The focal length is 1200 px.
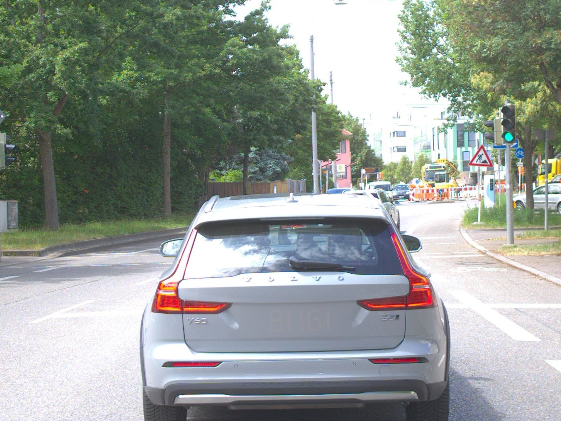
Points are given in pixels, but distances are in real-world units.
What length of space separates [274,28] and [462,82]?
1284 cm

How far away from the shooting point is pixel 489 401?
342 inches

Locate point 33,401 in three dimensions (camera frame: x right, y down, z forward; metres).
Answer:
(-1.84, 1.42, 8.93)

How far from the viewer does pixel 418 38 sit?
40.8 meters

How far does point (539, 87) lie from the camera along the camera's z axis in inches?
1225

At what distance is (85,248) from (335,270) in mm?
26827

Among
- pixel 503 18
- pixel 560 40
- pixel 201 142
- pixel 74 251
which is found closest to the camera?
pixel 560 40

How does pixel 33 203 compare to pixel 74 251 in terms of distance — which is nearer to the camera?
pixel 74 251

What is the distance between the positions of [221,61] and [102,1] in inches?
463

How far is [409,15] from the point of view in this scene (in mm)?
40250

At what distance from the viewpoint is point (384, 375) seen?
6357 millimetres

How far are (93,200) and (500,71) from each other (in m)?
27.3

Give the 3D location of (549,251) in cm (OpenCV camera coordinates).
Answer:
(559, 83, 2504)

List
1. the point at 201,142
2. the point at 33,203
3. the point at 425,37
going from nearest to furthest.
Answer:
1. the point at 425,37
2. the point at 33,203
3. the point at 201,142

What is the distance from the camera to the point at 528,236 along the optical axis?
31125 mm

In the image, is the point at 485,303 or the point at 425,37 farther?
the point at 425,37

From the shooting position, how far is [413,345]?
653cm

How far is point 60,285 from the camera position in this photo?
71.1 feet

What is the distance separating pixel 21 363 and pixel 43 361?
0.25 meters

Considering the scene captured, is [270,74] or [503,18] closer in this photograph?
[503,18]

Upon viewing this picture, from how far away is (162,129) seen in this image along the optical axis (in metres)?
52.1

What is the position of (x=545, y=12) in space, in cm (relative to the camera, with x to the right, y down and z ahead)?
(502, -373, 2286)

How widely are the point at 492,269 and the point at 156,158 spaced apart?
3669 cm
